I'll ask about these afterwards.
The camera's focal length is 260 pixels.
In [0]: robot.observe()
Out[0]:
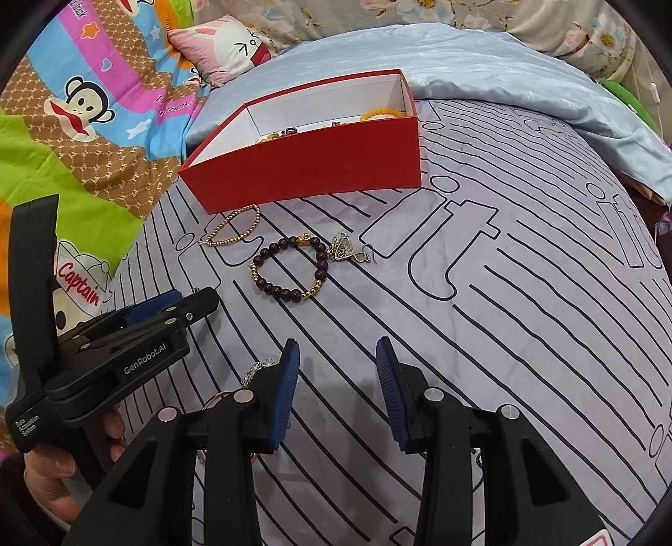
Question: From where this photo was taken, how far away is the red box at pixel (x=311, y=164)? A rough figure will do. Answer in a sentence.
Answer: The camera is 196 mm from the red box at pixel (x=311, y=164).

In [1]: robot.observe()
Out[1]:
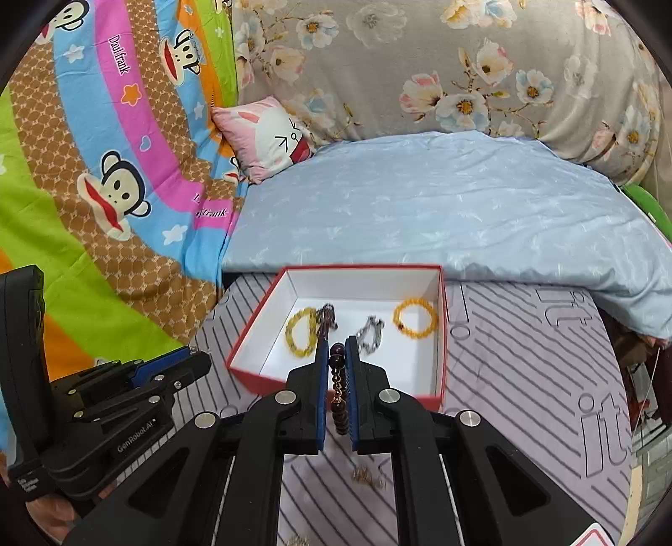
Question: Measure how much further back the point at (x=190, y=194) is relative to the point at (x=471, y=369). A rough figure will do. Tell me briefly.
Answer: Just about 316 mm.

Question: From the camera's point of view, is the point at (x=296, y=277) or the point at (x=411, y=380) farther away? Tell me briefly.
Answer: The point at (x=296, y=277) is further away.

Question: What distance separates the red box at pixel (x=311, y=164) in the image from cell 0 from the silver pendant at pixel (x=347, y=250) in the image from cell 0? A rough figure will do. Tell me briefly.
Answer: ~79 mm

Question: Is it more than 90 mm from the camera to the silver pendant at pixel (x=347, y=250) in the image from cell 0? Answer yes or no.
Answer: yes

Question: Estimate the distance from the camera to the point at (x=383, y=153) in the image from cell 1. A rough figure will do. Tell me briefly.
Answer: Maybe 853 mm.

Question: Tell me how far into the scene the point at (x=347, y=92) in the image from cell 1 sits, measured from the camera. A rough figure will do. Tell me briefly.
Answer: Roughly 842 mm.

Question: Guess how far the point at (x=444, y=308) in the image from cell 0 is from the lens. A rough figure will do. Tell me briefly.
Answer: 147 mm from the camera.

